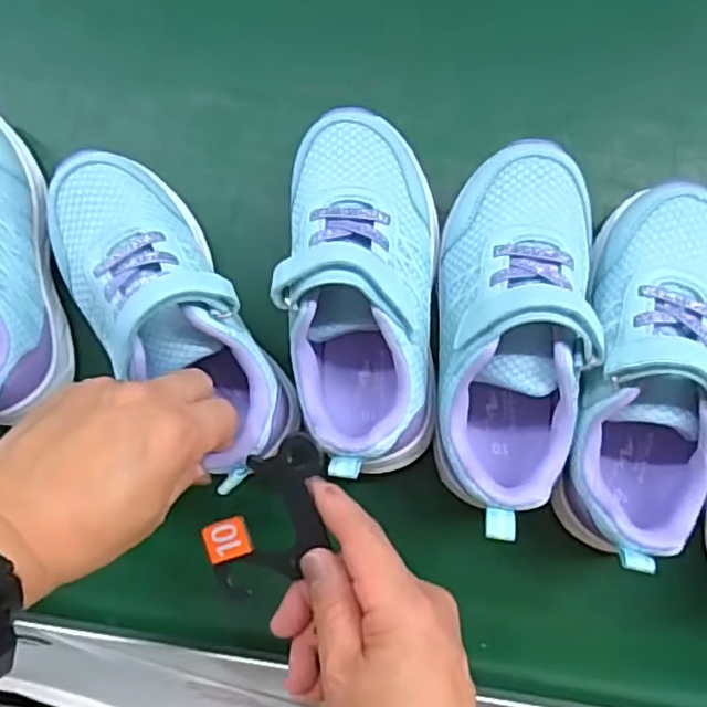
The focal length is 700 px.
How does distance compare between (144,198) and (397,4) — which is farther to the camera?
(397,4)

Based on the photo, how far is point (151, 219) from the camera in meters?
0.360

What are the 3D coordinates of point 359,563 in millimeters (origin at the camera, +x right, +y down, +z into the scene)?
(2, 85, 285)

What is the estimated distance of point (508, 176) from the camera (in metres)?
0.355

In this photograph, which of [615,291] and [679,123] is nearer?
[615,291]

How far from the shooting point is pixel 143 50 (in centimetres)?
42.7

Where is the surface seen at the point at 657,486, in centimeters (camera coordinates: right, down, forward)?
(15.5, 6.8, 35.9)

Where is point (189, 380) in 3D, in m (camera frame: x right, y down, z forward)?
(-0.073, 0.012, 0.313)

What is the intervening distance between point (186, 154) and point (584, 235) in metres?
0.229

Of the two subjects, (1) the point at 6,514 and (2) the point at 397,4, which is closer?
(1) the point at 6,514

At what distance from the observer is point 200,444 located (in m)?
0.287

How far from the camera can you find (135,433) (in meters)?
0.269

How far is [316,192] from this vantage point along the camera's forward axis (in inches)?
14.11

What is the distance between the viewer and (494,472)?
365mm

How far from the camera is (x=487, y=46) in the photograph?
423mm

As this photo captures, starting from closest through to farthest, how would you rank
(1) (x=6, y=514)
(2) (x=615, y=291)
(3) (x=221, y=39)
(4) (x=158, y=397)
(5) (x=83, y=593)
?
(1) (x=6, y=514) → (4) (x=158, y=397) → (2) (x=615, y=291) → (5) (x=83, y=593) → (3) (x=221, y=39)

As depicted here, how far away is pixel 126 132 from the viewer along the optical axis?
1.373ft

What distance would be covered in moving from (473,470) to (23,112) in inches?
13.23

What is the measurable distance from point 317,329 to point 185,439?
9.6cm

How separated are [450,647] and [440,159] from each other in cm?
25.9

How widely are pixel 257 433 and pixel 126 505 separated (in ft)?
0.275

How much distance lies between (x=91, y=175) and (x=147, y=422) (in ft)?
0.529

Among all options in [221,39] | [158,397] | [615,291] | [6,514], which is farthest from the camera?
[221,39]
